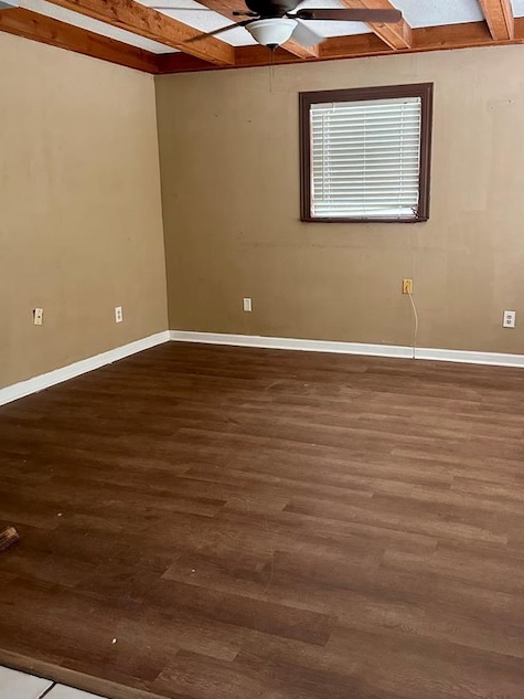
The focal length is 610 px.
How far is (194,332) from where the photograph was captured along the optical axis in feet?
18.8

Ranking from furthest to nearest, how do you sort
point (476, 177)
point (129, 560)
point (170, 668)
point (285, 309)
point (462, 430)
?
1. point (285, 309)
2. point (476, 177)
3. point (462, 430)
4. point (129, 560)
5. point (170, 668)

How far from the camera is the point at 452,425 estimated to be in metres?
3.55

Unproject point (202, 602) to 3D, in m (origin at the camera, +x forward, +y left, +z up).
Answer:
(2.12, 0.20, -0.86)

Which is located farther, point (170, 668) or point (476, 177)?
point (476, 177)

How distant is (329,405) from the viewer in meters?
3.94

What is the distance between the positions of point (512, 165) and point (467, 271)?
33.2 inches

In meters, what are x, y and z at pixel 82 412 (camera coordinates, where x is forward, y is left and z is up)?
(3.93, 1.14, -0.39)

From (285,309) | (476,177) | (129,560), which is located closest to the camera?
(129,560)

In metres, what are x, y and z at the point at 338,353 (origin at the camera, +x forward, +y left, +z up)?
(5.18, -0.65, -0.04)

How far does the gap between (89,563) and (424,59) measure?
410 centimetres

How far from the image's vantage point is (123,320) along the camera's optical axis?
520 cm

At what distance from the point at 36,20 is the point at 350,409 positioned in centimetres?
323

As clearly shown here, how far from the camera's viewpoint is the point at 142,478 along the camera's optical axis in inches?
119

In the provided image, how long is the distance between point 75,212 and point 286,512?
9.79ft

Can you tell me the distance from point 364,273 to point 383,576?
3.15 meters

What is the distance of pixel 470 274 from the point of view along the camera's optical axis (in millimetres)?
4664

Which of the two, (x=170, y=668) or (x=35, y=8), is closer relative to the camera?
(x=170, y=668)

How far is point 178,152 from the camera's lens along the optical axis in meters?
5.40

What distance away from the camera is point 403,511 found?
104 inches

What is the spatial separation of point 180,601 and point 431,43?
408 cm

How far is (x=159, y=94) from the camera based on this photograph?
5343mm
